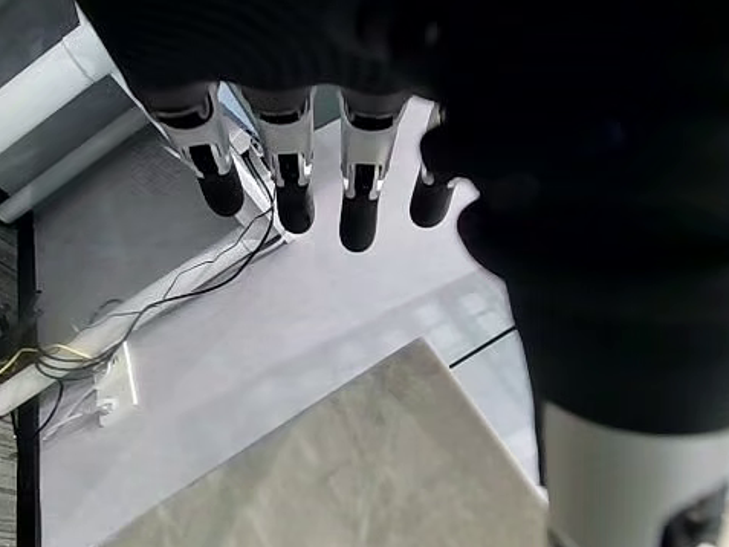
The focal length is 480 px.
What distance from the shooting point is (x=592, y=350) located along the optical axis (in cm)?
6.1

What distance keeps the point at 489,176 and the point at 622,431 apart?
0.04 meters

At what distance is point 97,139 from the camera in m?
1.24

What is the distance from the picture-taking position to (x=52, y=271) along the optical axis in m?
1.05

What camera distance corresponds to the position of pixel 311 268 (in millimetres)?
868

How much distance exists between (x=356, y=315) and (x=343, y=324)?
0.089 feet

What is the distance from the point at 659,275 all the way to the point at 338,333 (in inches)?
28.60

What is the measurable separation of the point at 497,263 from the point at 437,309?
690 mm

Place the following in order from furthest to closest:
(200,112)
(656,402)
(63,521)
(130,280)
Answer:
(130,280)
(63,521)
(200,112)
(656,402)

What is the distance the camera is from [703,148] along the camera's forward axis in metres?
0.05

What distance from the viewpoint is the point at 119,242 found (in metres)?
1.04

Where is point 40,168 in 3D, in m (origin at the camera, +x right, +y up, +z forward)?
(-0.861, 0.278, 1.242)

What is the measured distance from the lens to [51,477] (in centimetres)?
77.0

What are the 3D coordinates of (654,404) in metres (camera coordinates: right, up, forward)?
(0.037, -0.017, 0.063)

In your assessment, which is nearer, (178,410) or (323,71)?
(323,71)

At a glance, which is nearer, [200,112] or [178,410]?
[200,112]

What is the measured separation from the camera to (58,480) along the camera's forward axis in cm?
76.5

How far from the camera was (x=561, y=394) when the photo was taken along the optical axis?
6.7 cm

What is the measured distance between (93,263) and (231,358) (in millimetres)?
463

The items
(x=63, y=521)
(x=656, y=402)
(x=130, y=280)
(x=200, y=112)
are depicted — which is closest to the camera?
(x=656, y=402)

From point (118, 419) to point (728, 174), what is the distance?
3.013 feet

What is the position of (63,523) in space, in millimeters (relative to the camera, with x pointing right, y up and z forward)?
(-481, -400, 721)

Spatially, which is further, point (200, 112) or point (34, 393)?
point (34, 393)
